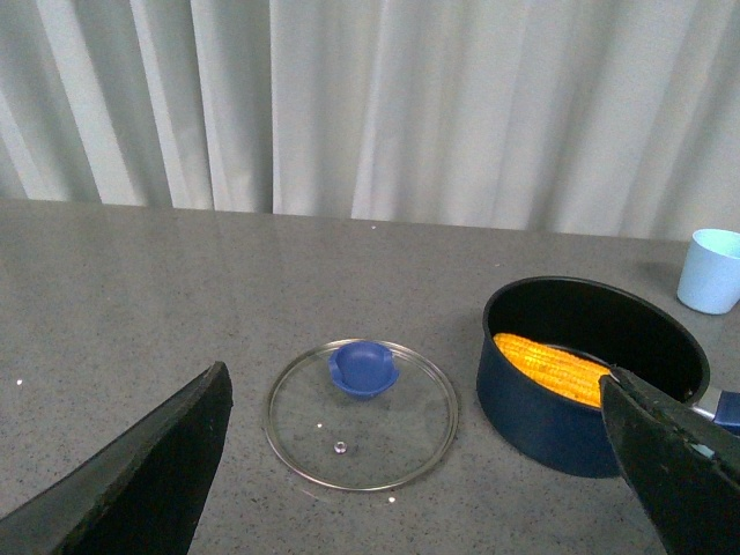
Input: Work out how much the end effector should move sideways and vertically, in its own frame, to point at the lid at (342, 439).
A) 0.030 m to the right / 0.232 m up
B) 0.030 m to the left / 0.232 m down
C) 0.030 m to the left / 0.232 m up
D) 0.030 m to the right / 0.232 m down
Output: B
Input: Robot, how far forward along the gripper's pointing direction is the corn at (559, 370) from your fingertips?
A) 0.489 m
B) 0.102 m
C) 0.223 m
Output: C
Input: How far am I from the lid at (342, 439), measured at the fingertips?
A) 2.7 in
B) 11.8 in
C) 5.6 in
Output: B
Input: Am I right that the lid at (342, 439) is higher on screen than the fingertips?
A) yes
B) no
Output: B
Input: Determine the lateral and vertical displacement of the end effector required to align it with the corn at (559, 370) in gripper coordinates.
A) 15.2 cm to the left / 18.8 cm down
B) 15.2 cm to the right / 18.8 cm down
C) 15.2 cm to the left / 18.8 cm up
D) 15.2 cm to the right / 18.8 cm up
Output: B
